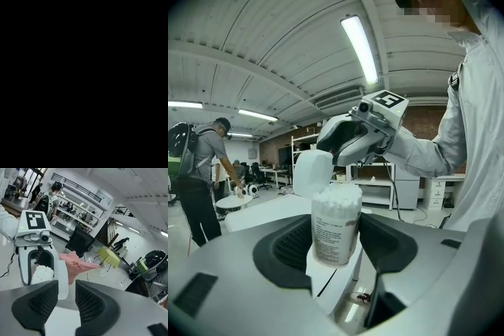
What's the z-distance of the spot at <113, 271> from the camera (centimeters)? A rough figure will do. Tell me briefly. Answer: The spot at <113, 271> sits 380 cm from the camera.
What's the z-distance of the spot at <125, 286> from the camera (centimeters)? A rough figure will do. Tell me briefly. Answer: The spot at <125, 286> sits 330 cm from the camera.
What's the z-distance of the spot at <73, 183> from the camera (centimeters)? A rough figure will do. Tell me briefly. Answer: The spot at <73, 183> sits 652 cm from the camera.
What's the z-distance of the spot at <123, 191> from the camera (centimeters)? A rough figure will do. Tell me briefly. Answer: The spot at <123, 191> sits 251 cm from the camera.
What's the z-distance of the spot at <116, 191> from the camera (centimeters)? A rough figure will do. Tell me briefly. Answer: The spot at <116, 191> sits 269 cm from the camera.
